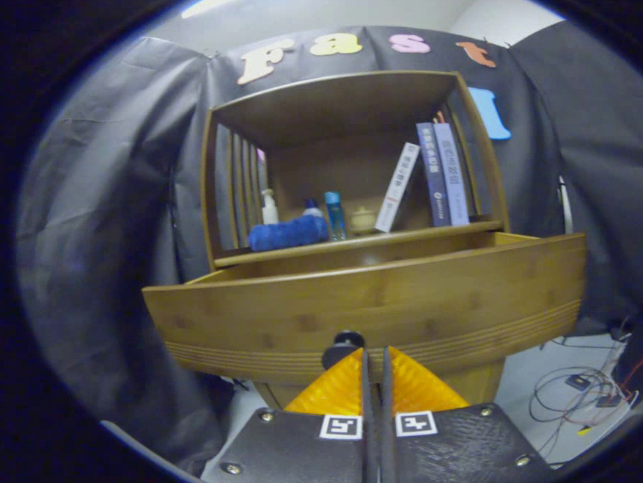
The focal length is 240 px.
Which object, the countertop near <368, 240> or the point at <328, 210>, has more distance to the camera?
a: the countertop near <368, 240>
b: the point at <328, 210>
b
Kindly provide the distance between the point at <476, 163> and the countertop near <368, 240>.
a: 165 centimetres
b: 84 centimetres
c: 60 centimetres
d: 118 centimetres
c
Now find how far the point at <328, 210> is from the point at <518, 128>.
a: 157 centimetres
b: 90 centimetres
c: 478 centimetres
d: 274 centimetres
b
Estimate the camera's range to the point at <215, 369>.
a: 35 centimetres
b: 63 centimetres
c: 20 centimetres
c
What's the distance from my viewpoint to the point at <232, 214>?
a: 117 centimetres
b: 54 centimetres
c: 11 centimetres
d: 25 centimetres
b
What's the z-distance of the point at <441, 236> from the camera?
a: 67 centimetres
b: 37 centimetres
b
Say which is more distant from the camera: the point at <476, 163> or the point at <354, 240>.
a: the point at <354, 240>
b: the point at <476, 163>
b
